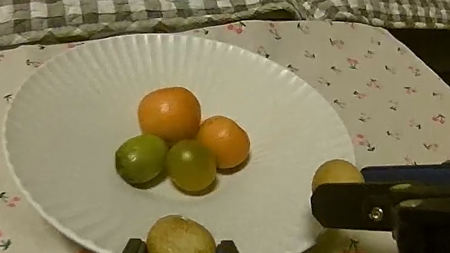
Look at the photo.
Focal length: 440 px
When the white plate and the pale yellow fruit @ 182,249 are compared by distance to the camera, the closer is the pale yellow fruit.
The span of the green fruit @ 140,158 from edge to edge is 33 millimeters.
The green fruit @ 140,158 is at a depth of 253 millimeters.
